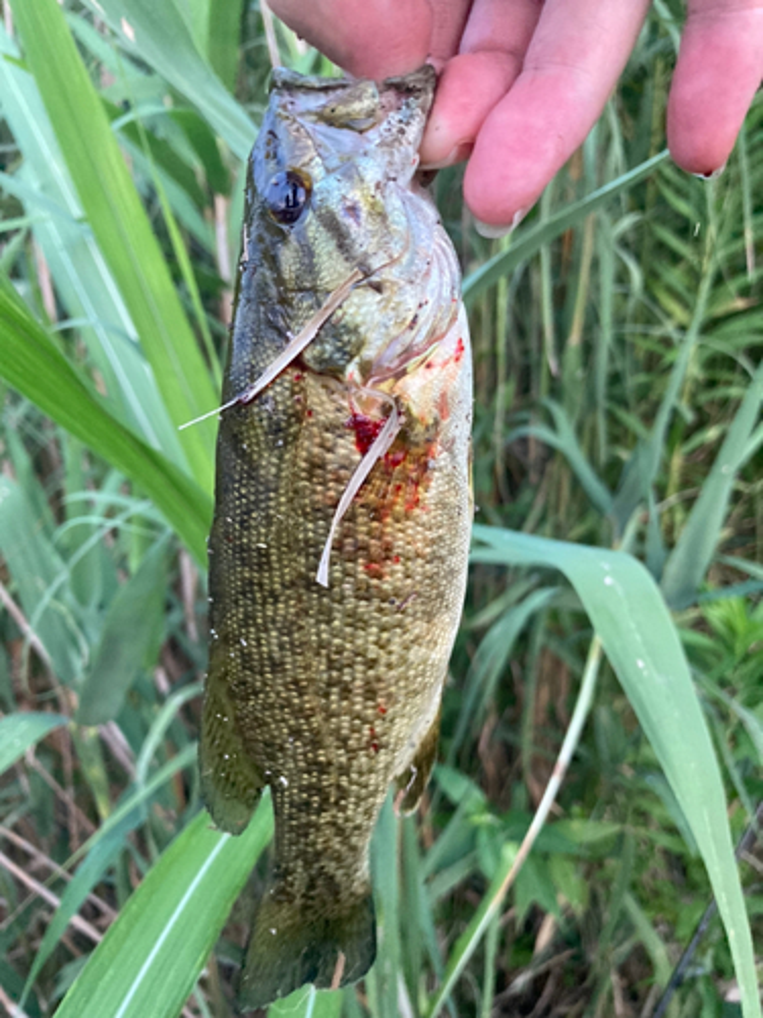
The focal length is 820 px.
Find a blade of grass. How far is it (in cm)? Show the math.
Position in the image: (554, 229)
Opposite edges: (464, 290), (666, 151)
Apparent span = √((666 - 464)² + (290 - 151)²) = 245 px
True span ≈ 7.5 cm
Depth = focal length · true span / apparent span = 820 · 7.5 / 245 = 25.1 cm
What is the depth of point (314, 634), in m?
0.249
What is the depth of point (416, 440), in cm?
24.4
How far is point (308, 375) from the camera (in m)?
0.246
